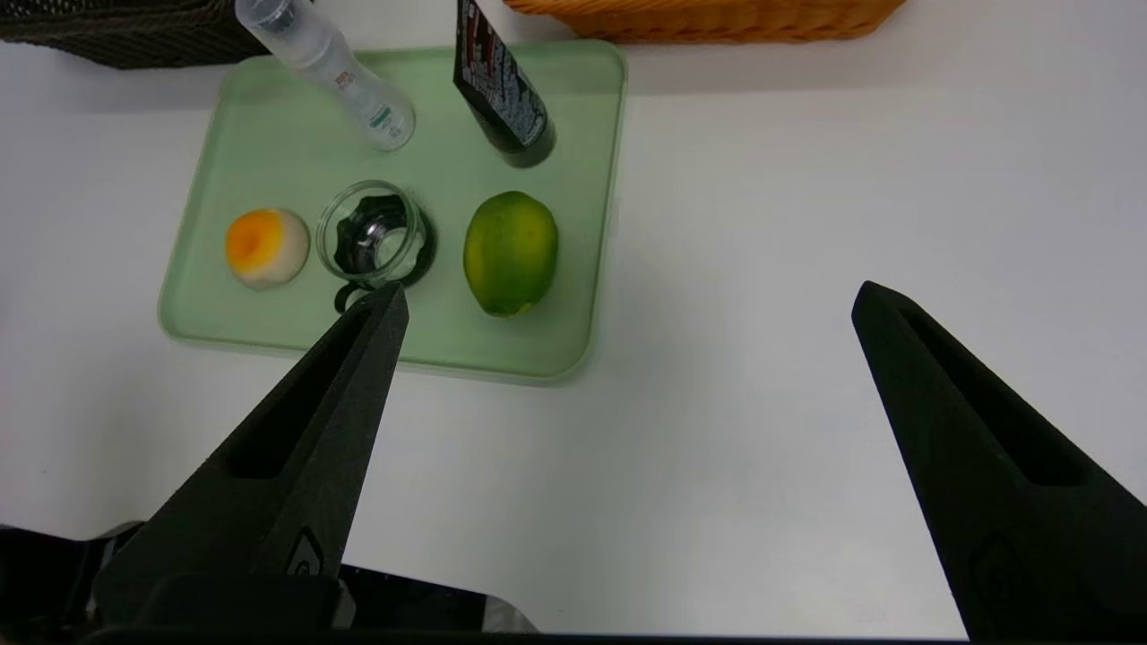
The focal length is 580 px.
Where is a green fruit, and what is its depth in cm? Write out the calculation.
Location: (512, 234)
Edge pixels: (510, 192), (510, 315)
Span in pixels = 315 − 192 = 123 px
Real span ≈ 7.9 cm
Distance = focal length × real span / span in pixels = 580 × 7.9 / 123 = 37.3 cm
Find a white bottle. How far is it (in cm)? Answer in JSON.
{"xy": [300, 37], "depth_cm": 35.3}
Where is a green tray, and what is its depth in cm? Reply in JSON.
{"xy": [288, 153], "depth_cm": 50.0}
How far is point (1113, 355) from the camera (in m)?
0.33
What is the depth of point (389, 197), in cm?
41.6
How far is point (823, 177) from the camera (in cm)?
39.2
